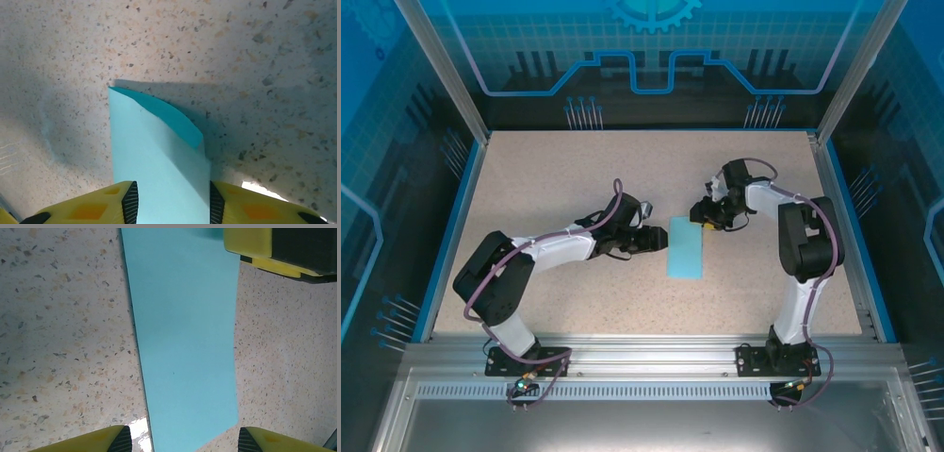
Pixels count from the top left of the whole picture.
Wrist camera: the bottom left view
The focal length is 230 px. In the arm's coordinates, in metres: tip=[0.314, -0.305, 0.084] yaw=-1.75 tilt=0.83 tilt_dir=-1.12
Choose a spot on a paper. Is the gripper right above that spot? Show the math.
Paper: pixel (182, 329)
Going straight down, the gripper lands at: (111, 403)
Error right in the image ≈ 0.057 m
Error up in the image ≈ 0.051 m
Image right, in the arm's axes = (cos(yaw), sin(yaw)) = (cos(-1.75), sin(-1.75)) = (-0.178, -0.984)
Image up, in the arm's axes = (-sin(yaw), cos(yaw)) = (0.984, -0.178)
Move = error right × image right + error up × image up = 0.057 × (-0.178, -0.984) + 0.051 × (0.984, -0.178) = (0.040, -0.065) m
Target = tip + move = (0.314, -0.305) + (0.040, -0.065) = (0.354, -0.370) m
Length of the move = √(0.040² + (-0.065)²) = 0.076 m
Lined up (within 0.02 m)? 0.076 ≥ 0.02, so no
